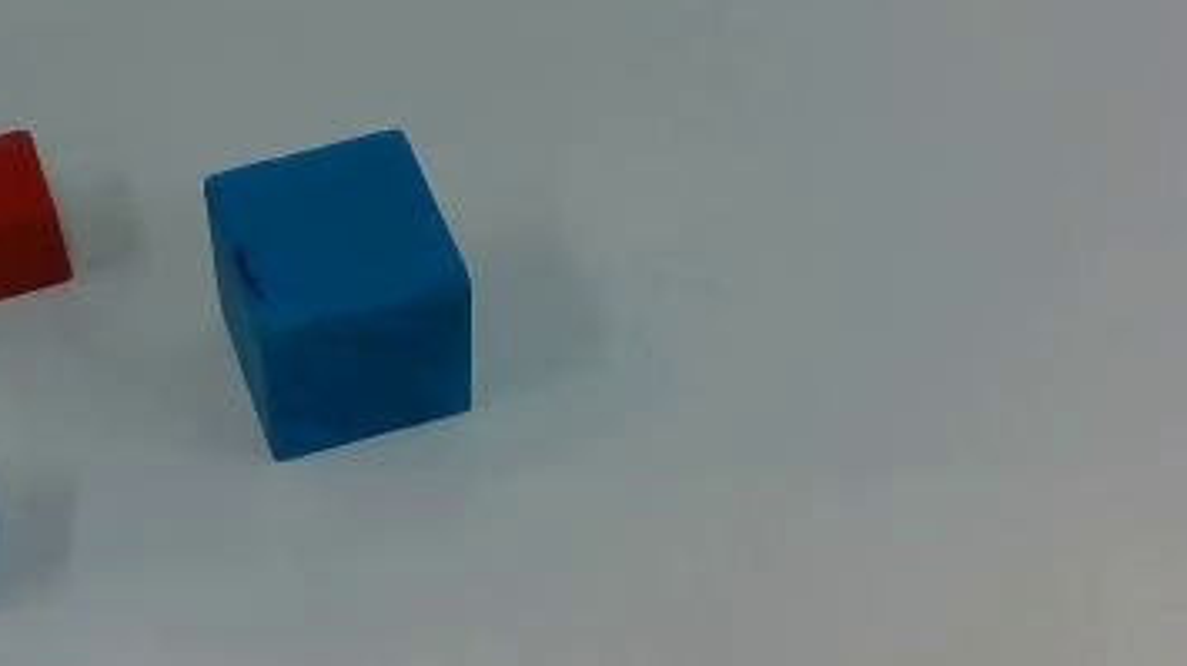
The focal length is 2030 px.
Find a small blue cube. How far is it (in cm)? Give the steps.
Position in the image: (339, 259)
Opposite edges: (307, 153), (384, 434)
Span in the image = √((384 - 307)² + (434 - 153)²) = 291 px
True span ≈ 6.7 cm
Depth = focal length · true span / span in the image = 2030 · 6.7 / 291 = 46.7 cm
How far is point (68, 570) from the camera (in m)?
0.457
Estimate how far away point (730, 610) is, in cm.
43.9
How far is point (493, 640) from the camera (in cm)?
43.8
